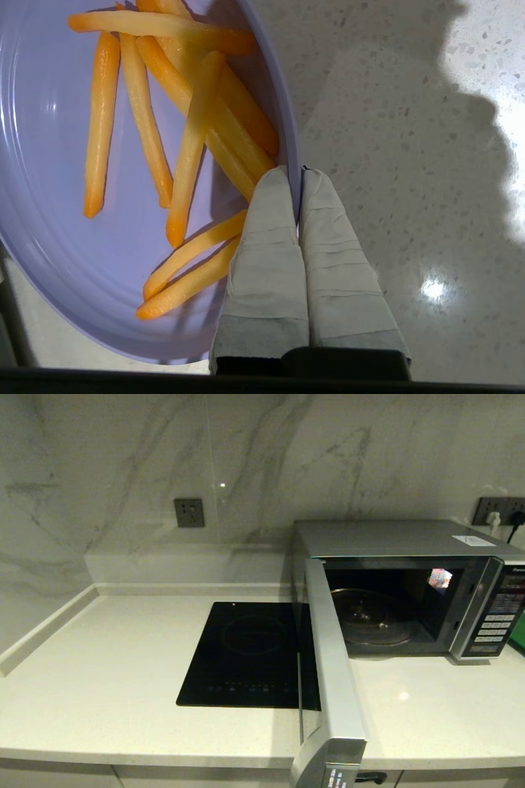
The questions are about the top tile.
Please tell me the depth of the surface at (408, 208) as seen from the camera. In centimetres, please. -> Around 19 centimetres
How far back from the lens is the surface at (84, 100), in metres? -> Around 0.20 metres
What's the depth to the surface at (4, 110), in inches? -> Around 8 inches
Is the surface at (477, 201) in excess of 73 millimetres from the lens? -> Yep
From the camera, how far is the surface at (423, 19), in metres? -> Around 0.16 metres
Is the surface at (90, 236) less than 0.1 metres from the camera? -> Nope
